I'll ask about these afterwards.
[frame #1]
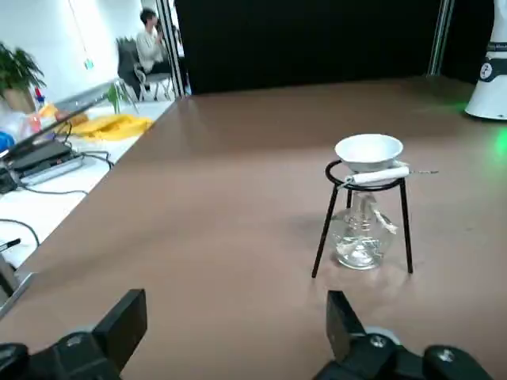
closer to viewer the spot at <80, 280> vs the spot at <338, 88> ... The spot at <80, 280>
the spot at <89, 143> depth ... 0.91 m
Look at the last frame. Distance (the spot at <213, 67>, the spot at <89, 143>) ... 0.68 m
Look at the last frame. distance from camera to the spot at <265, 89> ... 1.38 m
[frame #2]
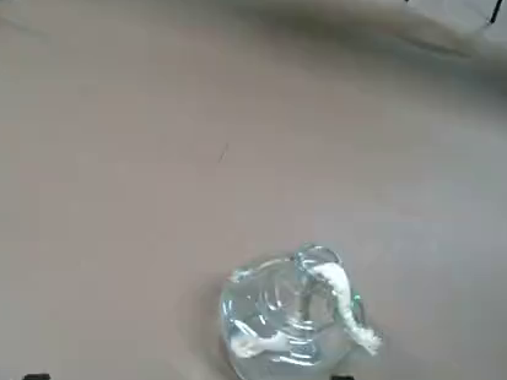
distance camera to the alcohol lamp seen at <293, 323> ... 0.24 m
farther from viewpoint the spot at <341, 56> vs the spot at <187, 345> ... The spot at <341, 56>
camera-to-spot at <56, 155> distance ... 0.36 m
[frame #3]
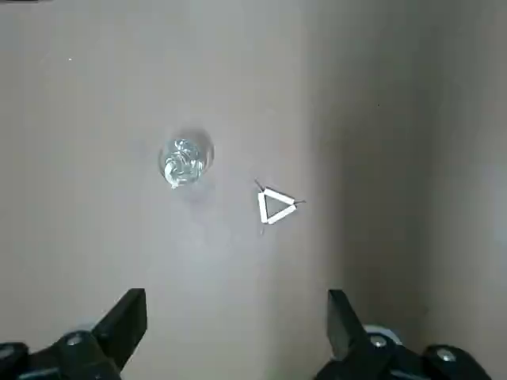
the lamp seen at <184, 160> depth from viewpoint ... 0.51 m
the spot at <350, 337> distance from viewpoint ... 0.11 m
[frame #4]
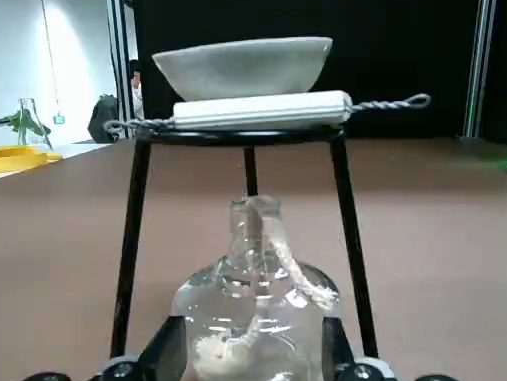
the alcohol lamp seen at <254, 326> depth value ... 0.15 m
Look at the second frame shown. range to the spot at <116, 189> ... 0.34 m
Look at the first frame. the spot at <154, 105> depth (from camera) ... 1.32 m
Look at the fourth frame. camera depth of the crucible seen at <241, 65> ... 0.12 m
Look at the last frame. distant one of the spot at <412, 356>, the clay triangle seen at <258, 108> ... The spot at <412, 356>
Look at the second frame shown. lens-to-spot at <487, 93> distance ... 0.54 m
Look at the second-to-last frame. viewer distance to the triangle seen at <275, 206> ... 0.56 m
